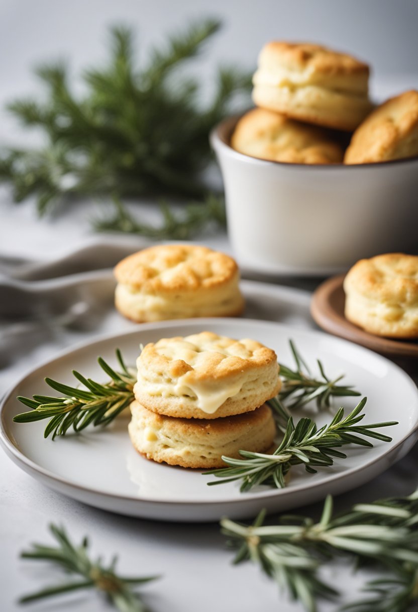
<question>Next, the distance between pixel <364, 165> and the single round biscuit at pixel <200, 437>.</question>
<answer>9 in</answer>
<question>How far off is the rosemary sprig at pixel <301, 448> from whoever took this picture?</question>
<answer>18 in</answer>
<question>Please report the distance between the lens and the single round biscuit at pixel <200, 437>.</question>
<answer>18 in</answer>
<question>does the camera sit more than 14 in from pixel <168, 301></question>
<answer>yes</answer>
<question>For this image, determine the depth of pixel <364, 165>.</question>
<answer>24 in</answer>
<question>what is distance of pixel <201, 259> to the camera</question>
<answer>25 in</answer>
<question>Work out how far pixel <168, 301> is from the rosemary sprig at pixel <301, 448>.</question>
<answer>7 in</answer>
